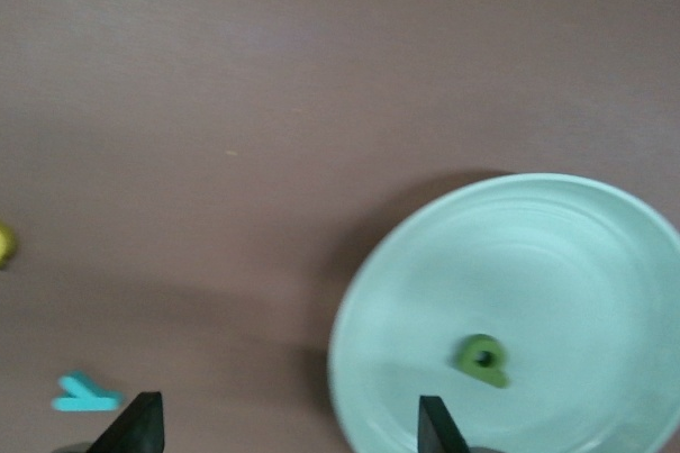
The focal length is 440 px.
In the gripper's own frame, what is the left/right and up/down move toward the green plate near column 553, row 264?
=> Move 13.7 centimetres to the right and 4.1 centimetres up.
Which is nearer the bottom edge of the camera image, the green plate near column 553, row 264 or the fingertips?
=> The fingertips are nearer the bottom of the camera image than the green plate near column 553, row 264.
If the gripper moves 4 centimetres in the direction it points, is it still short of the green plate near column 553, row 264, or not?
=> yes
